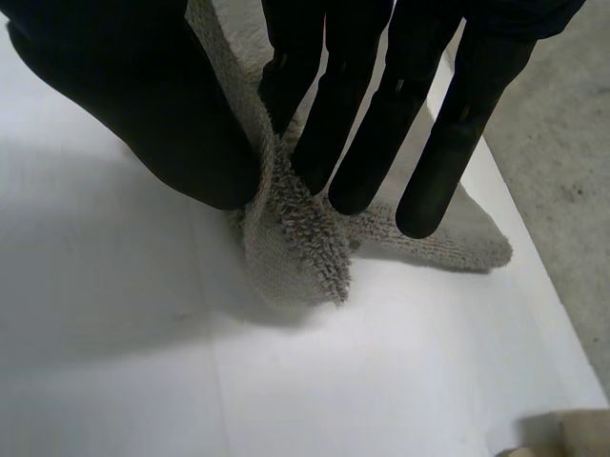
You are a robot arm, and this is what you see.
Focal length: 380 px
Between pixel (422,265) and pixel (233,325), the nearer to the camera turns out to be pixel (233,325).
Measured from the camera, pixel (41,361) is 11 centimetres away.
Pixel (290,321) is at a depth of 16 centimetres.
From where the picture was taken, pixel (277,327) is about 16 centimetres away.
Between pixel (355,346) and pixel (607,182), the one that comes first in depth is pixel (355,346).
